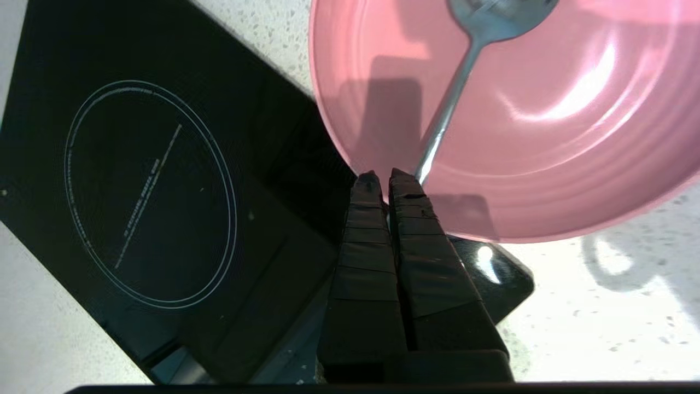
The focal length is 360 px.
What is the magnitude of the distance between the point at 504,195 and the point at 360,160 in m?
0.08

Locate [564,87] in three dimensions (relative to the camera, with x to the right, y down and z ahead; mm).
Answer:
(104, -56, 172)

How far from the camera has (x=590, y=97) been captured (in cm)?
16.9

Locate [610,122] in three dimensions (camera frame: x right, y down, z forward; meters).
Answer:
(0.122, -0.037, 0.166)

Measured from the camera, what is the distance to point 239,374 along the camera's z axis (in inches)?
12.37

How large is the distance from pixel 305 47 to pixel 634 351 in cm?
25.4

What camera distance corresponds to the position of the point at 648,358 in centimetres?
18.8

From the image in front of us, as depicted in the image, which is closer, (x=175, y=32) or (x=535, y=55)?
(x=535, y=55)

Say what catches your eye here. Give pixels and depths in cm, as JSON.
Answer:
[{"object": "plate", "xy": [547, 164], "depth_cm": 18.0}, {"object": "spoon", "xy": [448, 103], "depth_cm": 18.9}]

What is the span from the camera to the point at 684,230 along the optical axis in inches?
6.56

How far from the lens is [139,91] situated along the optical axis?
0.28 metres

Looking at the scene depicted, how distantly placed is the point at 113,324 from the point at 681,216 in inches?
19.07

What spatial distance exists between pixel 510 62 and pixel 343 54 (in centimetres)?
8.6

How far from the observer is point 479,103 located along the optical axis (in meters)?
0.19

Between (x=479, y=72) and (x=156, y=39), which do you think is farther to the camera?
(x=156, y=39)

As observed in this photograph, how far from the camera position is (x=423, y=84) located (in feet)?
0.63

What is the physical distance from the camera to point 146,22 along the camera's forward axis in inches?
10.08
